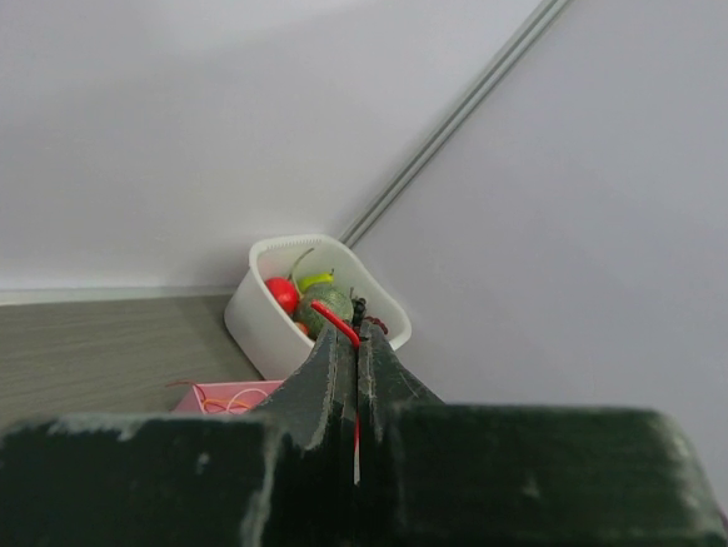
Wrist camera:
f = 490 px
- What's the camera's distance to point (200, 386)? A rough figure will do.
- 26 in, roughly.
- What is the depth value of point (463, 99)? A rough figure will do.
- Looks like 38 in.
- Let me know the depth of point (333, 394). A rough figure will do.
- Around 3 in.
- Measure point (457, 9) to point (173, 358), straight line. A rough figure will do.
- About 28 in.
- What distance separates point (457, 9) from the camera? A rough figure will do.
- 30 in from the camera.
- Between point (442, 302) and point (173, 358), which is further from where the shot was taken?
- The farther one is point (442, 302).
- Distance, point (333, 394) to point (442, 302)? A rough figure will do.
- Looks like 37 in.
